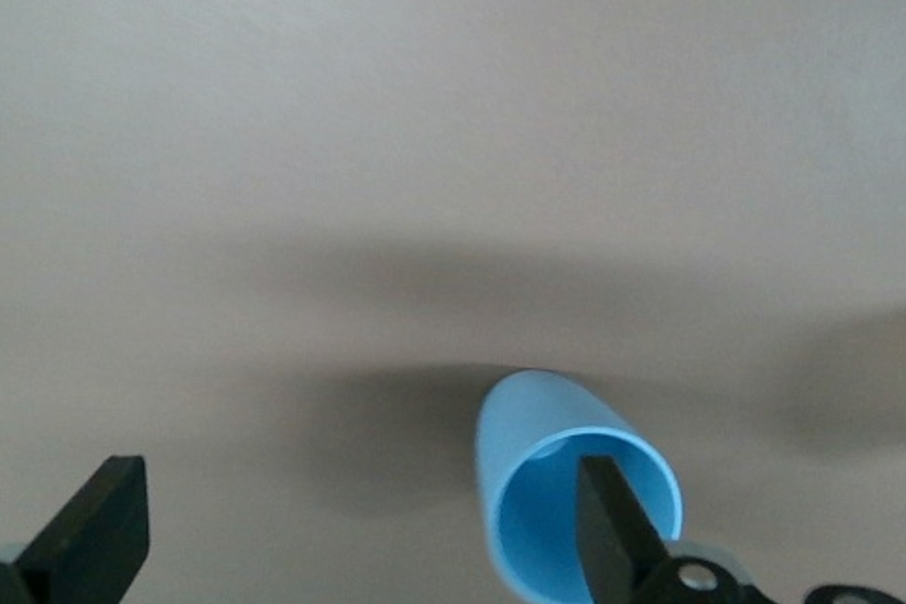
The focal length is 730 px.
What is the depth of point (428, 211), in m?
0.37
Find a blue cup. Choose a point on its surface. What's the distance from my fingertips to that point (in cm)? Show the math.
Where the fingertips would meet: pixel (363, 470), depth ≈ 16.4 cm
Blue cup: pixel (543, 421), depth ≈ 30.9 cm
Ahead = object depth - fingertip depth = 30.9 - 16.4 = 14.5 cm
Right of the fingertips ≈ 6.7 cm
Down from the fingertips ≈ 3.4 cm
Straight-line distance = √(ahead² + right² + down²) = √(14.5² + 6.7² + 3.4²) = 16.3 cm
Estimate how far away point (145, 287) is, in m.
0.37
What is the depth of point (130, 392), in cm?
37.6
